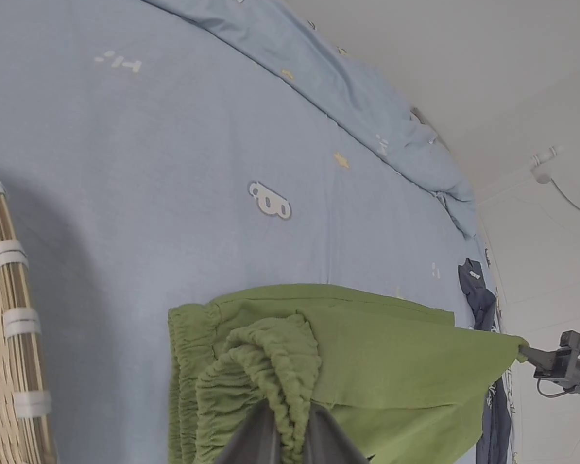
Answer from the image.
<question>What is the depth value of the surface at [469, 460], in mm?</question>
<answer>About 303 mm.</answer>
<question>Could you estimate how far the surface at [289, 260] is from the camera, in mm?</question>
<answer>About 236 mm.</answer>
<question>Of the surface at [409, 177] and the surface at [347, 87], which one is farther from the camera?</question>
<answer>The surface at [409, 177].</answer>
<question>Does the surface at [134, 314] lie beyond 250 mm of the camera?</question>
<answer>No.</answer>
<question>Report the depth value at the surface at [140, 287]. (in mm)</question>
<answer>About 145 mm.</answer>
